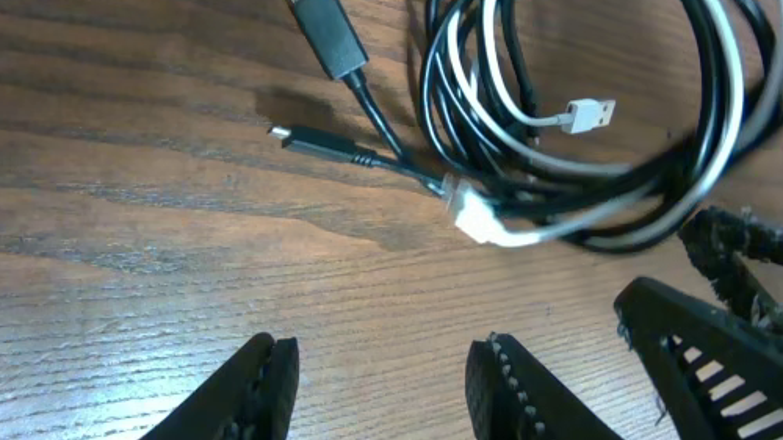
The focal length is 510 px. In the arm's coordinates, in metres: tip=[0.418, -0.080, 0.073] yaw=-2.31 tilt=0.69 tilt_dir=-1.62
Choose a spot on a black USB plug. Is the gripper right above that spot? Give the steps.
Black USB plug: pixel (324, 24)
Where the gripper would land: (245, 279)
Error right in the image ≈ 0.022 m
Error up in the image ≈ 0.083 m
Image right, in the arm's axes = (cos(yaw), sin(yaw)) = (cos(-2.31), sin(-2.31)) = (-0.674, -0.739)
Image up, in the arm's axes = (-sin(yaw), cos(yaw)) = (0.739, -0.674)
Move = error right * image right + error up * image up = 0.022 * (-0.674, -0.739) + 0.083 * (0.739, -0.674) = (0.047, -0.072) m
New position = tip + move = (0.418, -0.080) + (0.047, -0.072) = (0.465, -0.152) m
Length of the move = sqrt(0.047^2 + (-0.072)^2) = 0.086 m
Lined up (within 0.02 m)? 0.086 >= 0.02, so no
